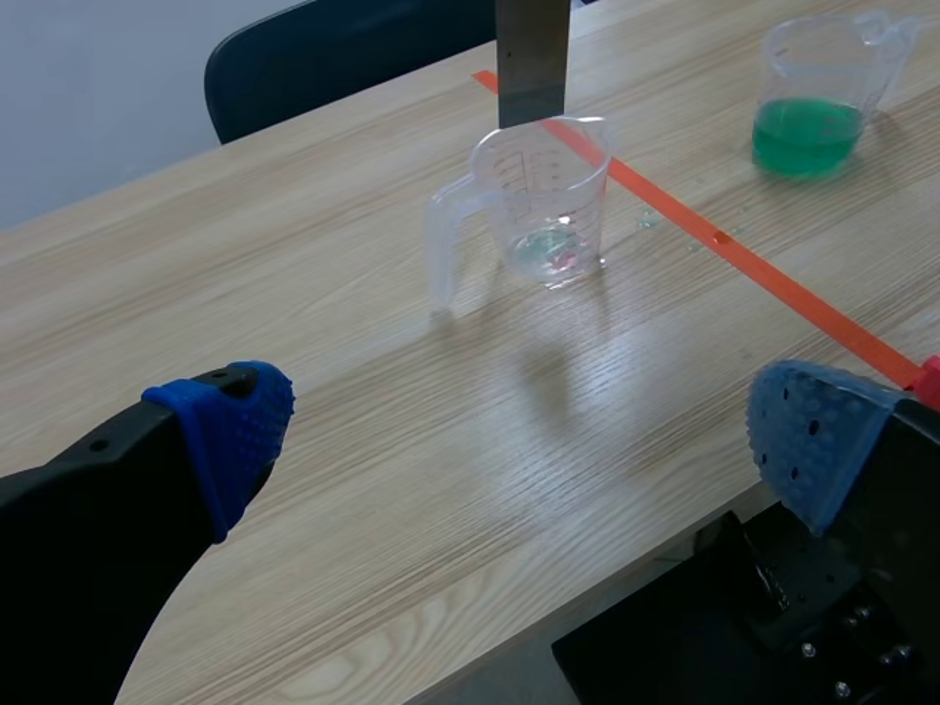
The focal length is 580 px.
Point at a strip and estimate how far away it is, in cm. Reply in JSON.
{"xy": [532, 58], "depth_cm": 28.9}
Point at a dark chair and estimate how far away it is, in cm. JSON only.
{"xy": [338, 52], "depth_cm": 67.0}
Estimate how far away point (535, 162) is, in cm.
41.5
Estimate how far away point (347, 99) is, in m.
0.654
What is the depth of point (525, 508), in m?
0.311
